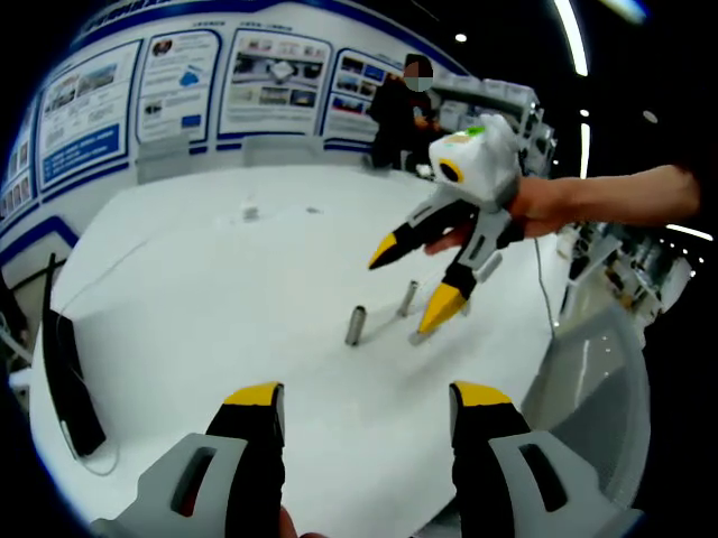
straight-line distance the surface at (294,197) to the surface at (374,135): 227.5 centimetres
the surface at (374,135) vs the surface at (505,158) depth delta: 226.7 centimetres
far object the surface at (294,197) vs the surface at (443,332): the surface at (294,197)
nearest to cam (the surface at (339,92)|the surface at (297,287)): the surface at (297,287)
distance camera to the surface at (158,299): 25.1 centimetres
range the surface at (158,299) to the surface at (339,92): 245.8 centimetres
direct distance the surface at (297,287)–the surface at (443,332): 22.5 centimetres
